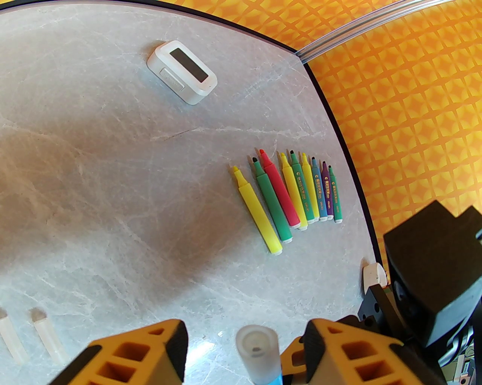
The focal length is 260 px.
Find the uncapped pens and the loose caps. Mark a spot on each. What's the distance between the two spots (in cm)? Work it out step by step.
Uncapped pens: at (293, 194), depth ≈ 37.0 cm
Loose caps: at (47, 334), depth ≈ 12.5 cm
Gap in the image plane ≈ 25.3 cm
Depth gap = 37.0 - 12.5 = 24.5 cm
Distance = √(gap in the image plane² + depth gap²) = √(25.3² + 24.5²) = 35.2 cm
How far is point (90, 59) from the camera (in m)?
0.202
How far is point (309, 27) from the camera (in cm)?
53.0
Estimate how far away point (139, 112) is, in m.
0.237
